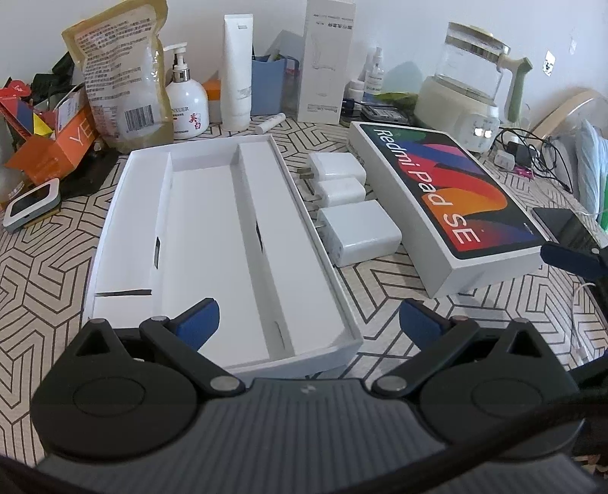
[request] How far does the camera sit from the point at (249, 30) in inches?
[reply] 12.7 in
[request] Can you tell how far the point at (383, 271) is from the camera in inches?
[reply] 9.5 in
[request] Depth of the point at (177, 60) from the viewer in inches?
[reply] 12.4 in
